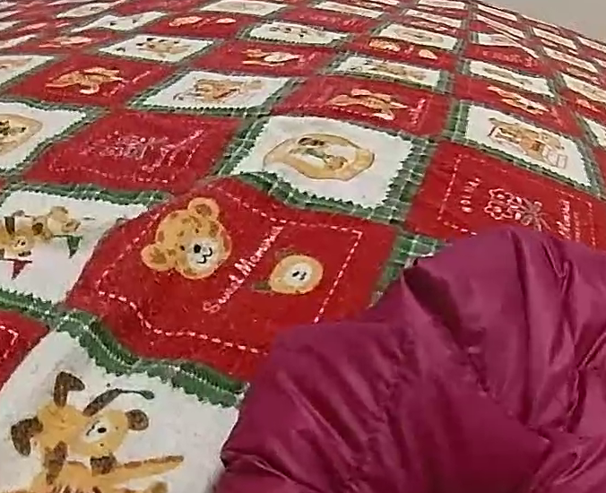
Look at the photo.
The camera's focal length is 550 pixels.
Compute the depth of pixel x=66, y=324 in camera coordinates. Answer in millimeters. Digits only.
145

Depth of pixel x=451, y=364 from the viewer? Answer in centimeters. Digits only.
10.9

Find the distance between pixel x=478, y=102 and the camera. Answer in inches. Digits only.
13.6

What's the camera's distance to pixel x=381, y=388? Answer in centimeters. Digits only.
10.5

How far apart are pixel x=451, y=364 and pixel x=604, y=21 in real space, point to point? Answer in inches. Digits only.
76.5

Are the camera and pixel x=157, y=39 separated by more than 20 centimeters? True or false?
true

